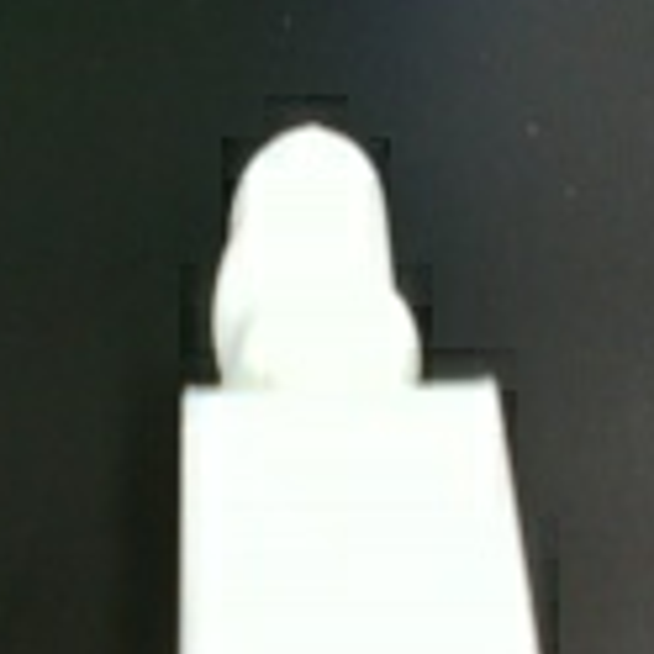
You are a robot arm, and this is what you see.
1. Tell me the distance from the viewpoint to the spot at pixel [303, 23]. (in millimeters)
Around 147 mm.
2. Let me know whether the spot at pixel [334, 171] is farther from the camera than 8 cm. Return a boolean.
True
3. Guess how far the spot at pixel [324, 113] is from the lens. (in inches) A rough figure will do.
Maybe 5 in.
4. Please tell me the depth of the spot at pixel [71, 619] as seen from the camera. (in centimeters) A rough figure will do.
The depth is 10 cm.
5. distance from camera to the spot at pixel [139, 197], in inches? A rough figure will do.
Approximately 5 in.
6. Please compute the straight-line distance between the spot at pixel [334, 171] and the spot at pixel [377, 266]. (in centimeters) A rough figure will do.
Straight line: 1 cm.
